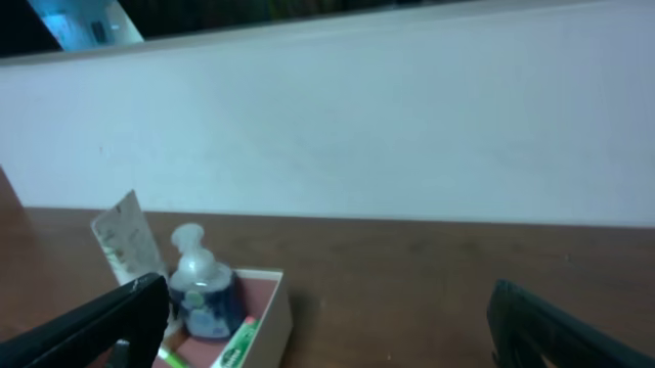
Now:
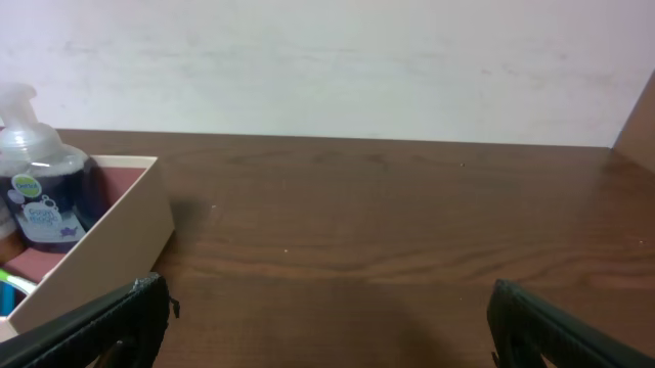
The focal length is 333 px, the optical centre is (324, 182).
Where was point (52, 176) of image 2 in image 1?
[211, 292]
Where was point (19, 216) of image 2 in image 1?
[186, 317]
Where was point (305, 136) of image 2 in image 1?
[400, 219]
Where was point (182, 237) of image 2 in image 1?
[299, 334]
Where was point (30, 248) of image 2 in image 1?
[190, 338]
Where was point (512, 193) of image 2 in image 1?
[637, 301]
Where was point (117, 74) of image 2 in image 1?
[242, 170]
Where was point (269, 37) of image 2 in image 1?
[367, 138]
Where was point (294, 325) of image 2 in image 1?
out of view
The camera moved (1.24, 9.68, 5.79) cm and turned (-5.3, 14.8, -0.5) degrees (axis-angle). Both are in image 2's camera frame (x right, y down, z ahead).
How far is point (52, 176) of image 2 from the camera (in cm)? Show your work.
In image 1: (211, 292)
Lens distortion: small
Without the rotation = (211, 292) rotated by (5.3, -14.8, 0.5) degrees = (107, 269)
Shift in y = 269 - 176 = 93 px
Pixels from centre = 269 - 182 = 87 px
Depth = (focal length * move down - pixels from centre * move ahead) / shift = (333 * 9.68 - 87 * 5.79) / 93 = (3223.44 - 503.73) / 93 = 2719.71 / 93 = 29.2 cm
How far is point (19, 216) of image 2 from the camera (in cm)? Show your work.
In image 1: (186, 317)
Lens distortion: small
Without the rotation = (186, 317) rotated by (5.3, -14.8, 0.5) degrees = (77, 299)
Shift in y = 299 - 216 = 83 px
Pixels from centre = 299 - 182 = 117 px
Depth = (focal length * move down - pixels from centre * move ahead) / shift = (333 * 9.68 - 117 * 5.79) / 83 = (3223.44 - 677.43) / 83 = 2546.01 / 83 = 30.7 cm
